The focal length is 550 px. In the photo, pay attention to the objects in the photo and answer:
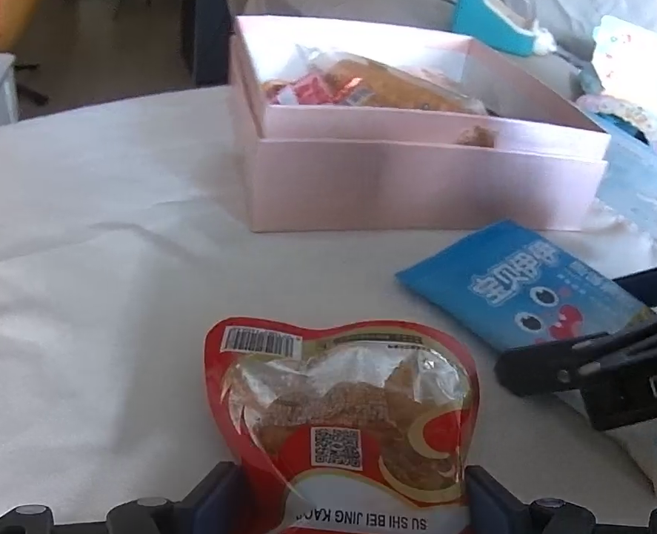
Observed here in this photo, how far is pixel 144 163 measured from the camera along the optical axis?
320 mm

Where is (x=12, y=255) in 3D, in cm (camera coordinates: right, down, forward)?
(-15.4, -1.0, 24.0)

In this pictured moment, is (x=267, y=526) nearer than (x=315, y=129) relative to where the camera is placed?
Yes

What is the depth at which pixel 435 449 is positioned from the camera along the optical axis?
5.16 inches

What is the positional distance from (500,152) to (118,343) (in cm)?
20.2

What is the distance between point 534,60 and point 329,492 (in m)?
1.07

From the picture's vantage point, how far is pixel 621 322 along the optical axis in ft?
0.73

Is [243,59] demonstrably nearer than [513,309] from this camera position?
No

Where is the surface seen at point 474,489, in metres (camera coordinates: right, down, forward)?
(0.034, 0.051, 0.119)

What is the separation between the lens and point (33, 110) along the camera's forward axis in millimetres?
1676

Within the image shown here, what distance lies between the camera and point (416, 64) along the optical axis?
1.413ft

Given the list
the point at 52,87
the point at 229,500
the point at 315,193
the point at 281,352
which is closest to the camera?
the point at 229,500

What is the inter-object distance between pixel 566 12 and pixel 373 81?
3.809ft

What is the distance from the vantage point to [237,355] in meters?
0.16

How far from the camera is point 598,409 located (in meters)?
0.14

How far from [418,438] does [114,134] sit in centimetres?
30.5

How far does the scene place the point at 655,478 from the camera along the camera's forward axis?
0.581 ft

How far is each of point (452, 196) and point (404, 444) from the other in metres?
0.18

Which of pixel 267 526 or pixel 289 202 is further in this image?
pixel 289 202

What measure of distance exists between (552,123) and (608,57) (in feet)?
2.60

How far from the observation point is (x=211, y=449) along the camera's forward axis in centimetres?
17.2

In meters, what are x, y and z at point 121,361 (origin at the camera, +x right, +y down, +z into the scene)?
(-0.079, 0.034, 0.197)

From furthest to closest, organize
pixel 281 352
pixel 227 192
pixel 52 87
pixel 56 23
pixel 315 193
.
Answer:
pixel 56 23
pixel 52 87
pixel 227 192
pixel 315 193
pixel 281 352
